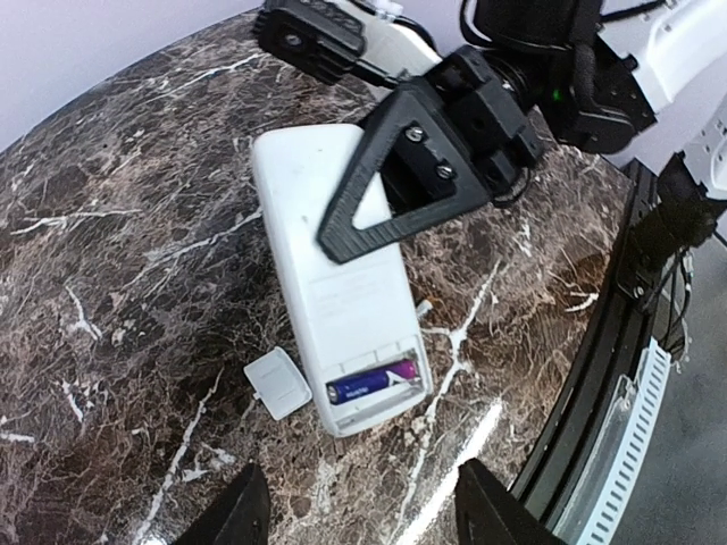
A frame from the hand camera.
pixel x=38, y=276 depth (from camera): 29.7 cm
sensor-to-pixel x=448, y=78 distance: 15.6 cm
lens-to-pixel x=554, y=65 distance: 19.6 cm
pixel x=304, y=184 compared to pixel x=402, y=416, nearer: Pixel x=304, y=184
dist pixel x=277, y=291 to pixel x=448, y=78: 22.6 cm
